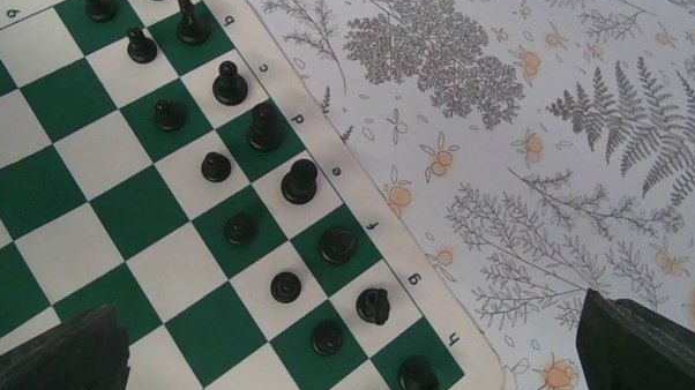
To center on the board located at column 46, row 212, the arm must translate left.
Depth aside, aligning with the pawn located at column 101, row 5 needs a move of 15.1 cm left and 2.9 cm up.
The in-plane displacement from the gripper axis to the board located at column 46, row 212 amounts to 16.0 cm left and 6.1 cm down.
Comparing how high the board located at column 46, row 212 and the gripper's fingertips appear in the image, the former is higher.
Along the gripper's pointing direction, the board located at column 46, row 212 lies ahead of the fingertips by 13.6 cm.
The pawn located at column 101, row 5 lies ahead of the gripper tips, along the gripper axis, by 21.4 cm.
